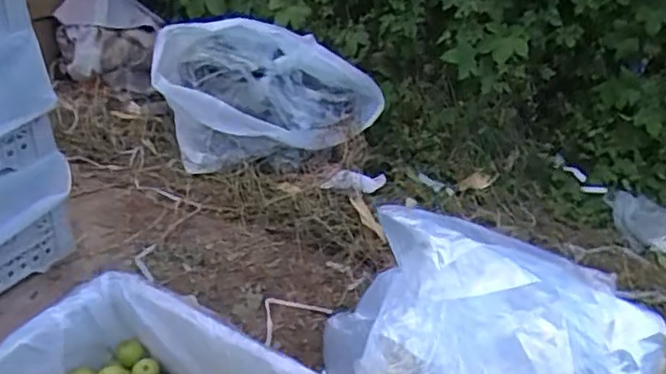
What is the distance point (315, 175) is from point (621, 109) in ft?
3.042

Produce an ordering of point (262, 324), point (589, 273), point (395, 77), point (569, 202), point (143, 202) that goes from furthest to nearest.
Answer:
point (395, 77) → point (569, 202) → point (143, 202) → point (262, 324) → point (589, 273)

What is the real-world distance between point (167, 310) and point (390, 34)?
124.6cm

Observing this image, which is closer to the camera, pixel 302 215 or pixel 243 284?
pixel 243 284

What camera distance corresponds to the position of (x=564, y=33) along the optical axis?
5.869ft

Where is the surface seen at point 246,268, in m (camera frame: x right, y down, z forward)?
(-0.177, 0.168, 1.287)

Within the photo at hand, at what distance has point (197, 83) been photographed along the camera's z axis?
1.594 metres

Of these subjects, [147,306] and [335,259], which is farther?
[335,259]

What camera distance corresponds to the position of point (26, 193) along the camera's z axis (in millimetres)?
1163

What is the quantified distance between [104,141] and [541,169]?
119.7cm

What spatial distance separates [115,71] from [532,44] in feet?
3.959

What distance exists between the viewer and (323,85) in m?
1.729

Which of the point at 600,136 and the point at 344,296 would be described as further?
the point at 600,136

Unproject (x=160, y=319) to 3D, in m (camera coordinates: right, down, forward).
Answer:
(-0.233, 0.179, 0.850)

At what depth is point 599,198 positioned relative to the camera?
1725 mm

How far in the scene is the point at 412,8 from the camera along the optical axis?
182.3 centimetres

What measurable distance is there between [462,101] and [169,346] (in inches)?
47.53

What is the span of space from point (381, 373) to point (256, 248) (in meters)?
0.701

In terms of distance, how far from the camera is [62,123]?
5.414 ft

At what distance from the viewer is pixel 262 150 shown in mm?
1605

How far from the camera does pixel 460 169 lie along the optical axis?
1.760 meters

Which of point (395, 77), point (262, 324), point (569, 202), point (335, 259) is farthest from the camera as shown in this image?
point (395, 77)

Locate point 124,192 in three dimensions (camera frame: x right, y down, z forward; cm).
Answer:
(-49.5, 1.2, 148.8)
